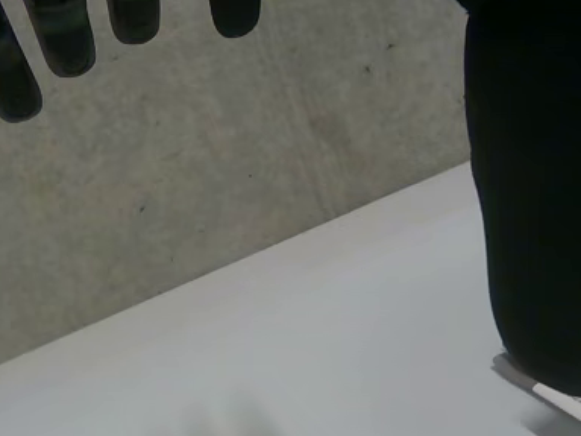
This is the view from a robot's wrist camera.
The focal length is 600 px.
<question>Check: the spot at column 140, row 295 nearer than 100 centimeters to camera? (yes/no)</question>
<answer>yes</answer>
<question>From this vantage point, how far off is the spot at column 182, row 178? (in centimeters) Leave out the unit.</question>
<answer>67.8</answer>
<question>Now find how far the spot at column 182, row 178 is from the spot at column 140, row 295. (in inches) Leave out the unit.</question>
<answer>5.7</answer>
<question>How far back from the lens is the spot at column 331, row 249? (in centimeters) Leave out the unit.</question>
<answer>62.0</answer>
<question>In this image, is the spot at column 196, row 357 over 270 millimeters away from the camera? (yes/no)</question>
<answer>yes</answer>
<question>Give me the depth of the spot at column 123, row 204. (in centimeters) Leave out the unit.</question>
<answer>66.3</answer>
